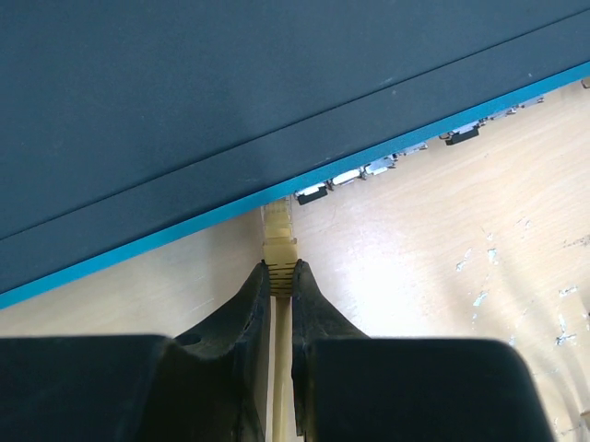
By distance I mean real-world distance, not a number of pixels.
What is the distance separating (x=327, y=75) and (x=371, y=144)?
1.03 inches

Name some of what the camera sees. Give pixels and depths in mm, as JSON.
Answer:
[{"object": "yellow plug", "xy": [278, 230], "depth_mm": 141}]

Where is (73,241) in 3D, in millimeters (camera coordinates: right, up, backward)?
(-73, -6, -118)

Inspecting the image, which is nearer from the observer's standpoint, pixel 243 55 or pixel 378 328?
pixel 243 55

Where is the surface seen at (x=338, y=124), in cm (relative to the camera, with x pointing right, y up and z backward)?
(1.4, 3.2, -11.9)

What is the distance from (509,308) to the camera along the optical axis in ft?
0.60

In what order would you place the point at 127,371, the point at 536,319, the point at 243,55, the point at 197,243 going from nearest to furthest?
1. the point at 127,371
2. the point at 243,55
3. the point at 197,243
4. the point at 536,319

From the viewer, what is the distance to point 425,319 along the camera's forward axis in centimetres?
17.9

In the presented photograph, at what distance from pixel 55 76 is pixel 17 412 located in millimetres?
112

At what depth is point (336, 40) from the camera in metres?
0.12

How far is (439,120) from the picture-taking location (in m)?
0.12

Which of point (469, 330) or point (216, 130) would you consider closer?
point (216, 130)

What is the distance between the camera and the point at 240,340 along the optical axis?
72 mm

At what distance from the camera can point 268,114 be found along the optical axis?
118 mm

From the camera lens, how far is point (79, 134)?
0.11 meters

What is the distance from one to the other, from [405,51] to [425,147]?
0.04 meters

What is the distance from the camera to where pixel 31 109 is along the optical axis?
0.11 m

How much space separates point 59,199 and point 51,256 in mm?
19
